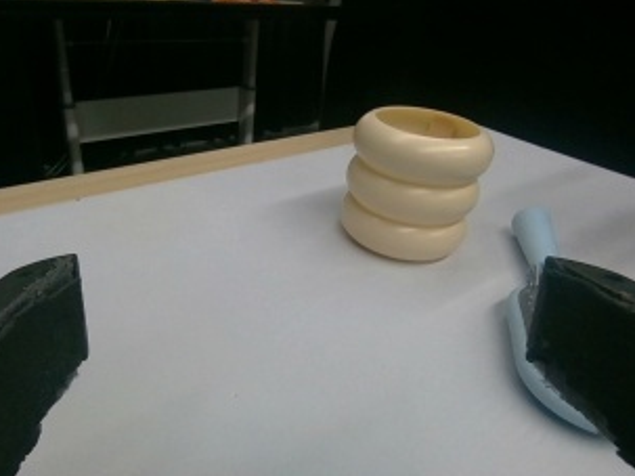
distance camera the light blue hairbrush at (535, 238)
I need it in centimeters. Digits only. 38.9
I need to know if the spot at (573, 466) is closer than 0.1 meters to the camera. no
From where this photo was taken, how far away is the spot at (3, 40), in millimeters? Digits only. 1107
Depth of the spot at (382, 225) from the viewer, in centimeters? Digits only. 35.2
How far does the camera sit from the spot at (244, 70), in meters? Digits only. 1.836
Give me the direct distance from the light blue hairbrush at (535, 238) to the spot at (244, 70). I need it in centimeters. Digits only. 167.1
